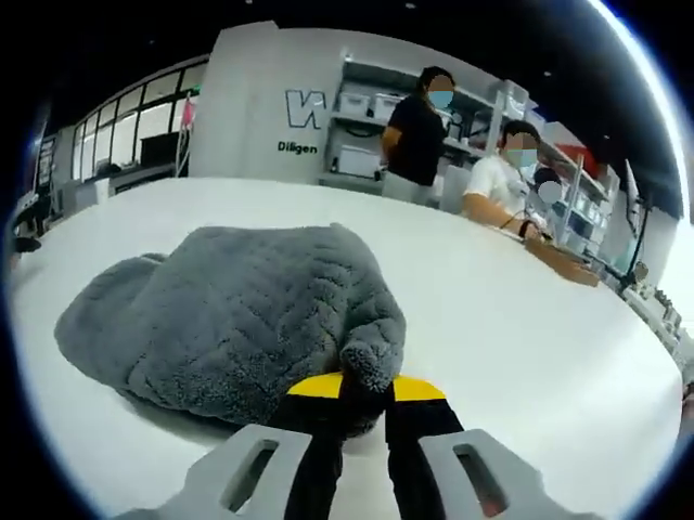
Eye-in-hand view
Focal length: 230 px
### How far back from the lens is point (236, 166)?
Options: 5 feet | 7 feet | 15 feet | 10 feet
7 feet

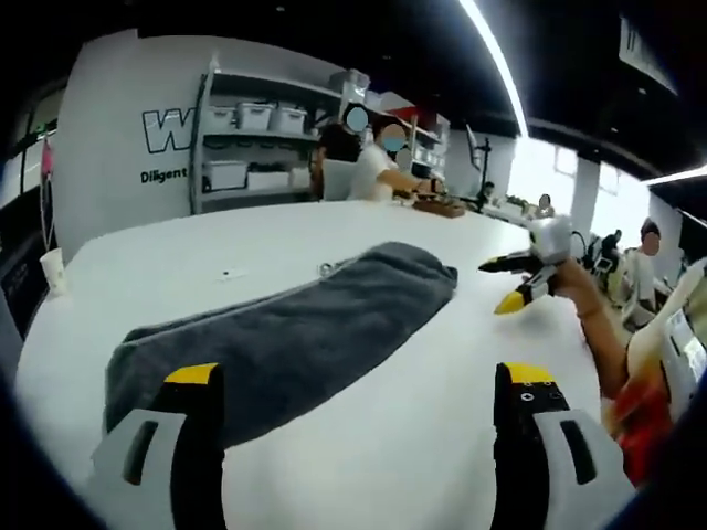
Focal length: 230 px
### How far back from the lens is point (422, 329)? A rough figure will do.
1 foot

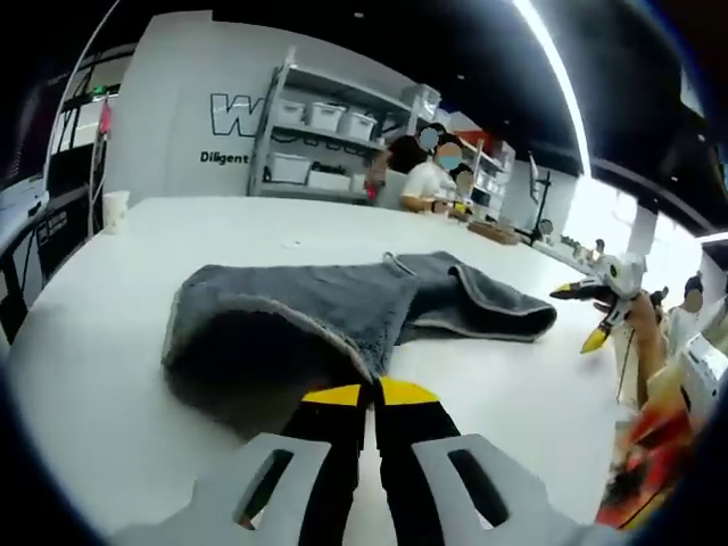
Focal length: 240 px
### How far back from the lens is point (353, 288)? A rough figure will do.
1 foot

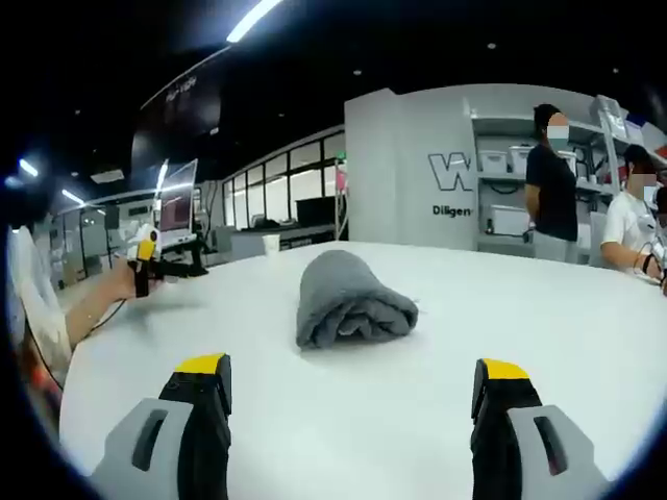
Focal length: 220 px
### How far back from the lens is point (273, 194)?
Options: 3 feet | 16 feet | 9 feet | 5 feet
16 feet

